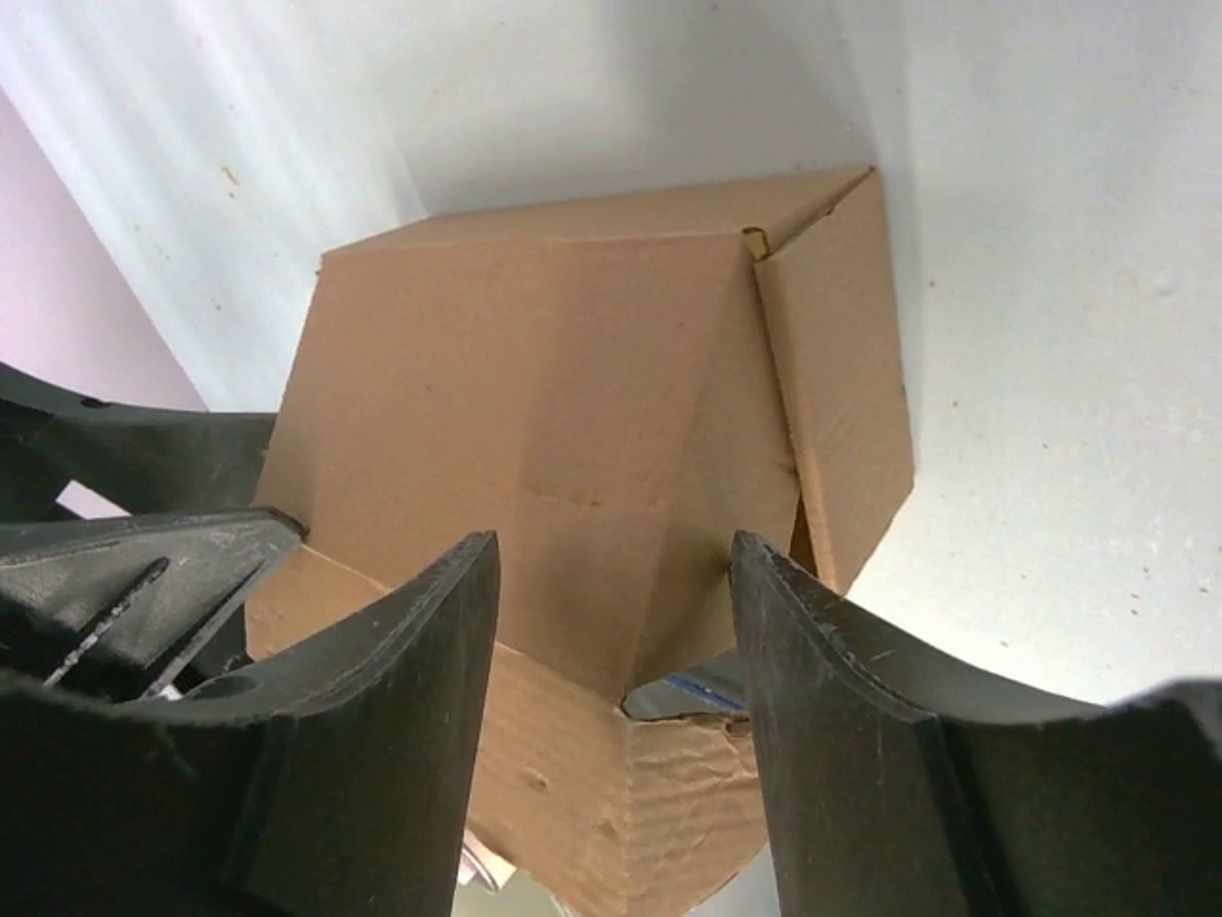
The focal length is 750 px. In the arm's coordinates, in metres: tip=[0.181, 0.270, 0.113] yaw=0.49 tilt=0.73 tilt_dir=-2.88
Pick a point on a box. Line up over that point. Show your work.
Box: at (617, 383)
Where the gripper would land: (619, 518)
Gap right in the picture ~ -0.018 m
Gap up in the picture ~ 0.012 m
Picture right, in the arm's axes = (cos(yaw), sin(yaw)) = (cos(0.49), sin(0.49)) = (0.882, 0.471)
Picture up, in the arm's axes = (-sin(yaw), cos(yaw)) = (-0.471, 0.882)
Move = gap right * picture right + gap up * picture up = -0.018 * (0.882, 0.471) + 0.012 * (-0.471, 0.882) = (-0.022, 0.002) m
Goal = tip + move = (0.181, 0.270) + (-0.022, 0.002) = (0.159, 0.272) m
Distance to move = sqrt((-0.022)**2 + 0.002**2) = 0.022 m
Already lined up (within 0.02 m)? 0.022 >= 0.02, so no
